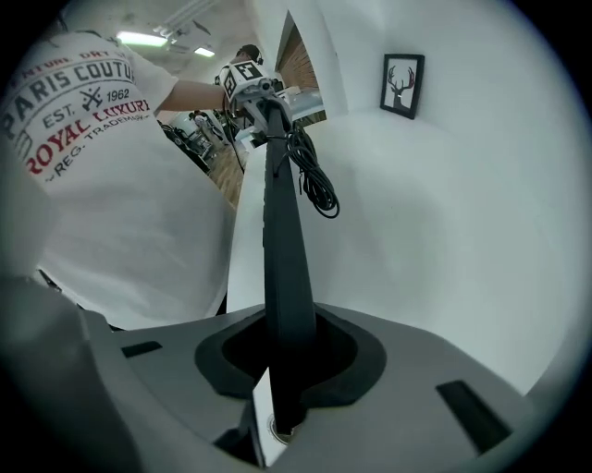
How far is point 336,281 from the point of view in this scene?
165mm

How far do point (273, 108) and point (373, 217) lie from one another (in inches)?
12.42

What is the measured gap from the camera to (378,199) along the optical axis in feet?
0.648

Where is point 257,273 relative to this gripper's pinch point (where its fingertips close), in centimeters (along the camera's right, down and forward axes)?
(-5.1, 0.8, 10.4)

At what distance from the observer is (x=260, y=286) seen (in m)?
0.198

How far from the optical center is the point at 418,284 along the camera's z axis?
0.125 meters

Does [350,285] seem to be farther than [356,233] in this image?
No

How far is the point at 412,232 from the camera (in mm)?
155

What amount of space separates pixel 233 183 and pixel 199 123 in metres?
2.976

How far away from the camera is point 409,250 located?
146mm

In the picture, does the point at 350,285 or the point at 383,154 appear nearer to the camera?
the point at 350,285

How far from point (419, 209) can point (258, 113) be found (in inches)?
13.80

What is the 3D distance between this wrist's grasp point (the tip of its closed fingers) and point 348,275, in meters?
0.092

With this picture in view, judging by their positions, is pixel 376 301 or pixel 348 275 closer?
pixel 376 301

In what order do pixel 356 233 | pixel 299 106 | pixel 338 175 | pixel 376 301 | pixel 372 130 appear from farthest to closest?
pixel 299 106 > pixel 372 130 > pixel 338 175 > pixel 356 233 > pixel 376 301

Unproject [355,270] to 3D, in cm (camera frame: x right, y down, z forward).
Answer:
(7.6, 4.4, 16.3)

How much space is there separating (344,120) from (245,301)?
57.5 cm

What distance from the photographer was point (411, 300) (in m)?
0.120

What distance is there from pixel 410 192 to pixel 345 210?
11.2 centimetres

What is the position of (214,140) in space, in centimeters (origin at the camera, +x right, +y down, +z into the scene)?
(-245.8, -288.8, 346.8)

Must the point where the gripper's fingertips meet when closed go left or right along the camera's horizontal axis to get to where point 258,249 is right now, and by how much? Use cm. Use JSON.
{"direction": "left", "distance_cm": 5.4}

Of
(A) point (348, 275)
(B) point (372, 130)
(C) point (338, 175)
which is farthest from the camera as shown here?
(B) point (372, 130)

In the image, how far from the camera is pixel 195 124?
277.1 cm

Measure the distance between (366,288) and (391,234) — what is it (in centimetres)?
8.1

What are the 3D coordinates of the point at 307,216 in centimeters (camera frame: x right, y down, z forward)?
(2.2, -3.0, 23.0)

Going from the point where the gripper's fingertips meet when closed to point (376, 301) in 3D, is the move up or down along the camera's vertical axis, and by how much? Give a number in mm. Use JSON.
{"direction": "down", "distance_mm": 23}

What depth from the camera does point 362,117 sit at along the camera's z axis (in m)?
0.355
